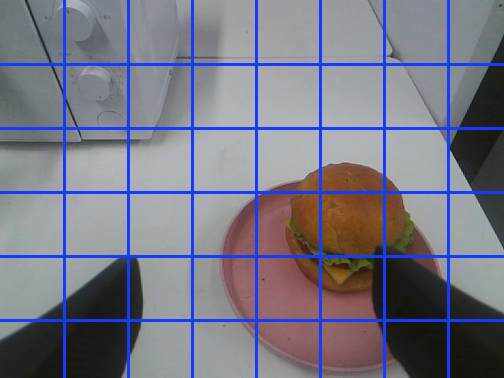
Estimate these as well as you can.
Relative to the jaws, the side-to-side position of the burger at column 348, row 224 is 8.0 cm right.
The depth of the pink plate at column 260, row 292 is 38.3 cm.
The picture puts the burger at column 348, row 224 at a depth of 33.3 cm.
